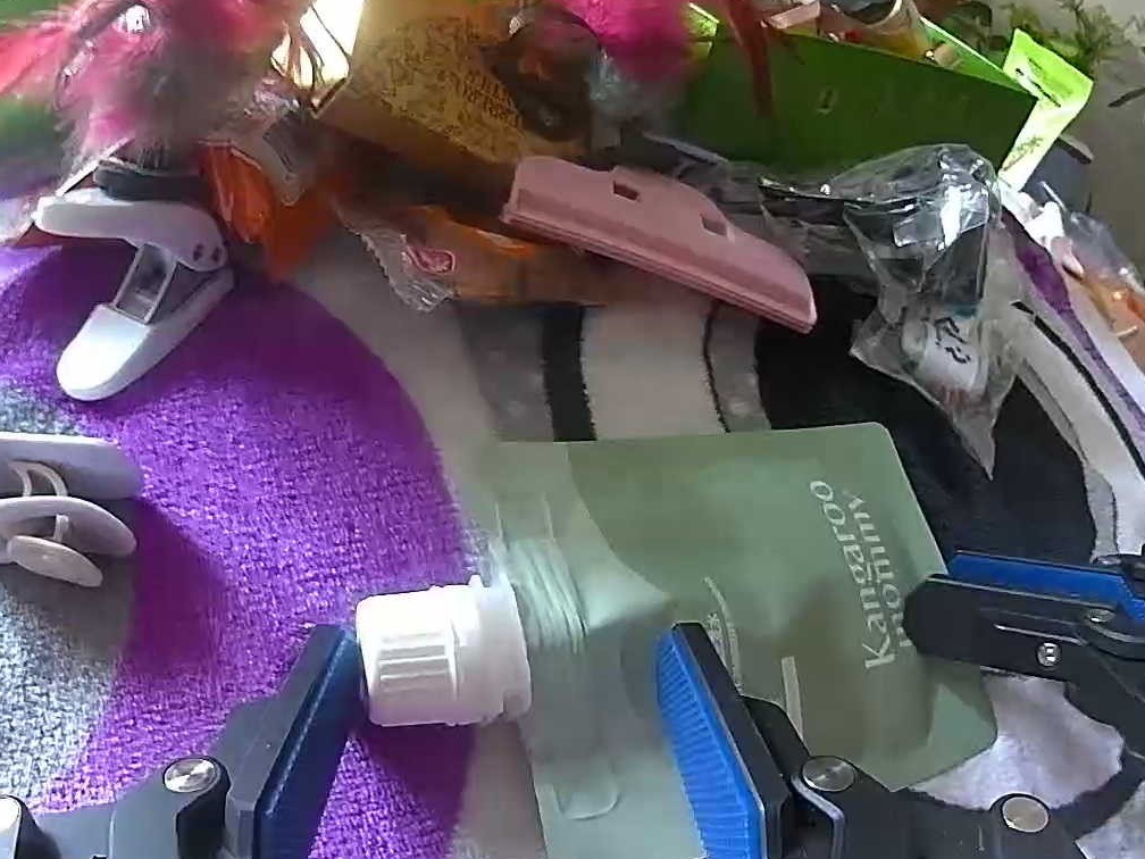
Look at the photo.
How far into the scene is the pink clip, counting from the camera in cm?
18.9 centimeters.
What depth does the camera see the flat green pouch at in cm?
14.1 centimeters.
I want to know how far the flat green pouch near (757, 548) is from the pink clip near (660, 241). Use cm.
9.4 centimeters.
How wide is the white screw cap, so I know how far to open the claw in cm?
2.9 centimeters.
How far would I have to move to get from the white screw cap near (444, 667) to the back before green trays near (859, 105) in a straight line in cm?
29.4 centimeters.
